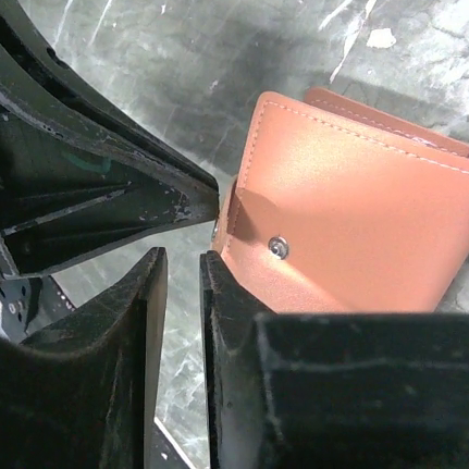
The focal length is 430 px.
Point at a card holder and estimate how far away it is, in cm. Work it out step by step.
Pixel: (357, 210)
Opposite edges: (237, 176), (463, 262)
Apparent size = √((463 − 237)² + (262 − 176)²) = 242 px
Actual size ≈ 7.9 cm
Depth = focal length × actual size ÷ apparent size = 430 × 7.9 ÷ 242 = 14.0 cm
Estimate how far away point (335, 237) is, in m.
0.141
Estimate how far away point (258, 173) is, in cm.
15.7
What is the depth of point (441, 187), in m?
0.119
